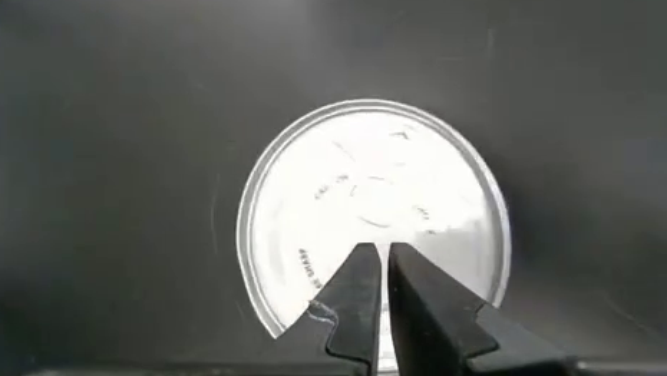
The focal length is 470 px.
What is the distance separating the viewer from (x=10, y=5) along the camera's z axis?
10.11 inches

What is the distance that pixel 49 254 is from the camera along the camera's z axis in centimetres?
24.3

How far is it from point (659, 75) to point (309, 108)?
0.389 ft

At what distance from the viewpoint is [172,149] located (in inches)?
8.35

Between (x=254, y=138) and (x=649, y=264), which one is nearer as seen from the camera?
(x=649, y=264)

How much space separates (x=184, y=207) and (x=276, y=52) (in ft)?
0.259

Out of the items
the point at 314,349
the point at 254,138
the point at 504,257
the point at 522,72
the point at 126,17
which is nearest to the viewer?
the point at 314,349

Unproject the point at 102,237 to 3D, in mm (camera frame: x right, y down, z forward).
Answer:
(-112, 24, 228)

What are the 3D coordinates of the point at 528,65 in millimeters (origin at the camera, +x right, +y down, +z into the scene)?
(65, -41, 154)

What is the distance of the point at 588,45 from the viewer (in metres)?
0.147

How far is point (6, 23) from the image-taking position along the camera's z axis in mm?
258

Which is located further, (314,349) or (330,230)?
(330,230)

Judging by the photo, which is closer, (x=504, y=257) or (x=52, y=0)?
(x=504, y=257)

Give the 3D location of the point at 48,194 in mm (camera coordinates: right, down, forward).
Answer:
(-147, 3, 244)

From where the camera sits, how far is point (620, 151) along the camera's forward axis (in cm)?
14.3

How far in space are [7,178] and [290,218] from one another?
0.202 meters

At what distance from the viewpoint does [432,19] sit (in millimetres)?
167

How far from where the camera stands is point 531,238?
0.502ft

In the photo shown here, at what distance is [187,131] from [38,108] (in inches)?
3.89

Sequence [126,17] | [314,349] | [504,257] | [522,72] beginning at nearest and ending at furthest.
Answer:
[314,349]
[504,257]
[522,72]
[126,17]

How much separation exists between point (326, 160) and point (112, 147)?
13.6 centimetres

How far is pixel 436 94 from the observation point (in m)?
0.166

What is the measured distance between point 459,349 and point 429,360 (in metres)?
0.013
